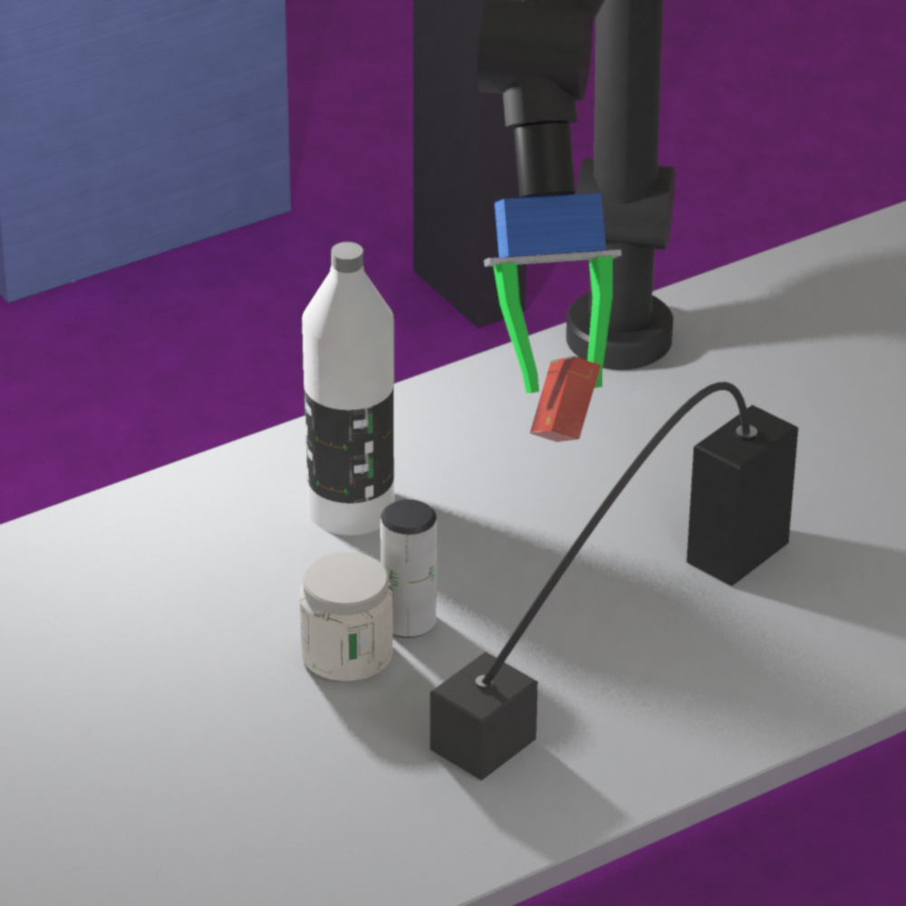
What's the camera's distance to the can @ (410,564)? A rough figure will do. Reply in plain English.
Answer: About 3.1 m from the camera.
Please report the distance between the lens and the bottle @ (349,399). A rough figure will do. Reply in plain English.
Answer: 3.2 m, roughly.
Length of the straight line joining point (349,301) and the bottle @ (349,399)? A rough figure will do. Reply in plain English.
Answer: Roughly 0.1 m.
